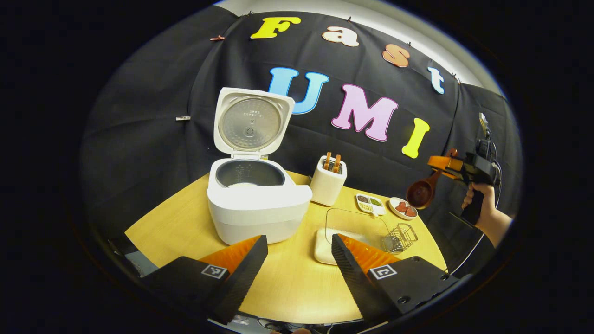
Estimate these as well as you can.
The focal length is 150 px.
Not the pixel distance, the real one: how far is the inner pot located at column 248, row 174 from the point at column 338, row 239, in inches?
Approximately 17.7 in.
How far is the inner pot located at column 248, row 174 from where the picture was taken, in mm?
Approximately 514 mm.
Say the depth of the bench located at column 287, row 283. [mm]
Approximately 249 mm.
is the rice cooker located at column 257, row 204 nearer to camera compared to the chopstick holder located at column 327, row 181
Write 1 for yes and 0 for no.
1
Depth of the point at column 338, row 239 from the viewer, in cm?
Approximately 12.9 cm.
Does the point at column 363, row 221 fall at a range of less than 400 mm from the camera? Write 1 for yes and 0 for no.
0
